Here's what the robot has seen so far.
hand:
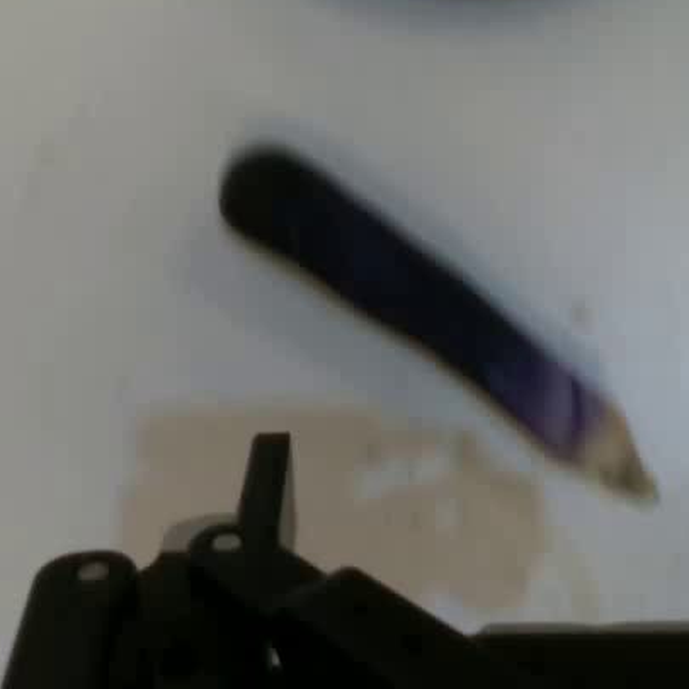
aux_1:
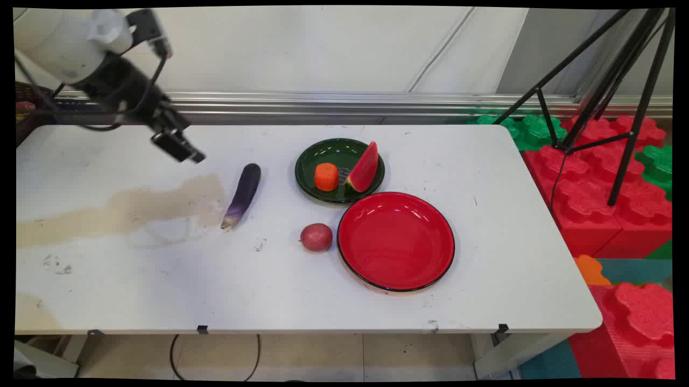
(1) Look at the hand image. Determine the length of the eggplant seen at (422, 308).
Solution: Maybe 20.2 cm.
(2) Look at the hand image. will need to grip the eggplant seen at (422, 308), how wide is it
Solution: roughly 3.2 cm
